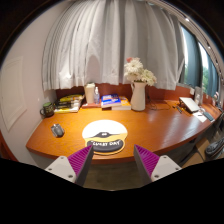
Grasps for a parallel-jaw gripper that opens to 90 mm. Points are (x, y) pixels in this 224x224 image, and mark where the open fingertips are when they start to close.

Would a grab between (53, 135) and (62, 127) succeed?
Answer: Yes

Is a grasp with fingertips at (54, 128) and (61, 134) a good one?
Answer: No

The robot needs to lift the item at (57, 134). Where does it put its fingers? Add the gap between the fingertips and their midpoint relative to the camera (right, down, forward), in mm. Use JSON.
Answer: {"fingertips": [[52, 135], [62, 127]], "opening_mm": 82, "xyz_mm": [-313, 111, 420]}

